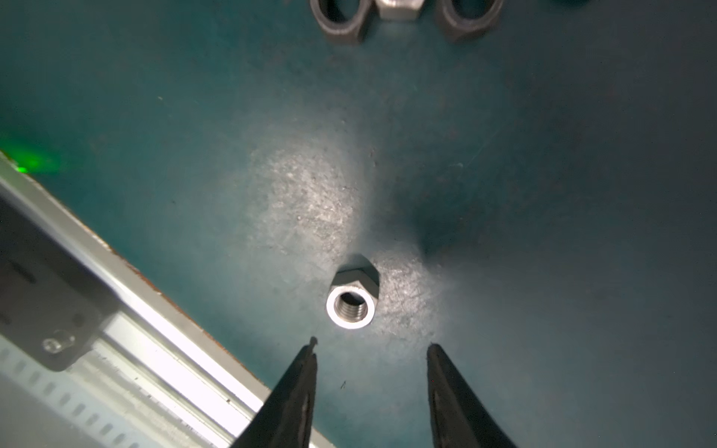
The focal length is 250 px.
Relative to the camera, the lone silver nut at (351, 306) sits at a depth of 12.9 cm.
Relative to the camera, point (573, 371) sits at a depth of 13.4 cm.
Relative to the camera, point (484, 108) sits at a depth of 10.3 cm.
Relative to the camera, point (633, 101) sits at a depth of 9.7 cm.
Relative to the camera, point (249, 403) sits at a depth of 15.9 cm.
